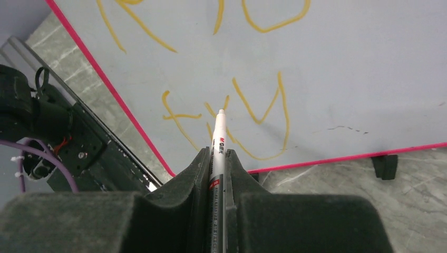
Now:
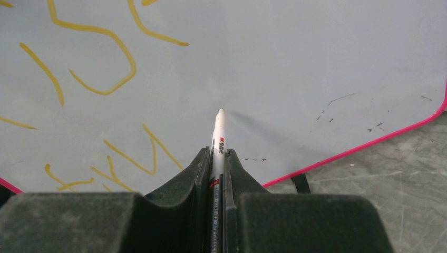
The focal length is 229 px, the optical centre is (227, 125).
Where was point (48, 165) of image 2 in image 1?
[167, 92]
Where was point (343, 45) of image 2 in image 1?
out of view
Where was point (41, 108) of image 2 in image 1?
[191, 32]
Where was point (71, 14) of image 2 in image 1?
out of view
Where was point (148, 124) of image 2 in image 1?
[283, 71]
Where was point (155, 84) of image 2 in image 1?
[312, 32]
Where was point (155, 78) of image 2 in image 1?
[316, 26]
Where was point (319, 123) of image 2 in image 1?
[437, 104]
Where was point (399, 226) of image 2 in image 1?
out of view
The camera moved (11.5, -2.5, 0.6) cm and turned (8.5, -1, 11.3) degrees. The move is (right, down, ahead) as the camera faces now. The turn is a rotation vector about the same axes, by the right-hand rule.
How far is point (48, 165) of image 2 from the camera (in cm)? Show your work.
In image 1: (167, 92)
Lens distortion: small
Corrected for the turn = (167, 92) rotated by (-8.5, 1, -11.3) degrees = (170, 138)
Disparity in x = 170 - 48 = 122 px
Pixels from centre = 170 - 227 = -57 px
Depth = (focal length * move right - pixels from centre * move ahead) / disparity = (229 * 11.5 - (-57) * 0.6) / 122 = (2633.5 - (-34.2)) / 122 = 2667.7 / 122 = 21.9 cm
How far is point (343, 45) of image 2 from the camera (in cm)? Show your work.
In image 1: out of view, so can't triangulate
Depth ≈ 17.3 cm
